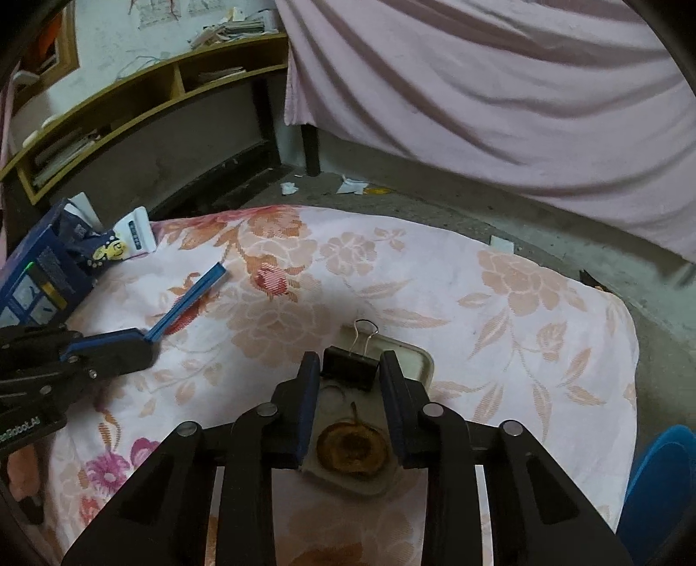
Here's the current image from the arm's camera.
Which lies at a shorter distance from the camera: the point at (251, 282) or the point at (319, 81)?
The point at (251, 282).

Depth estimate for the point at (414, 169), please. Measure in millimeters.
937 mm.

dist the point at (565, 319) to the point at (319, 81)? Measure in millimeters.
982 mm.

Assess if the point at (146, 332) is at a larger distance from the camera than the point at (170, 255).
No.

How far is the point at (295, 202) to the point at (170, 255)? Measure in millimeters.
951 mm.

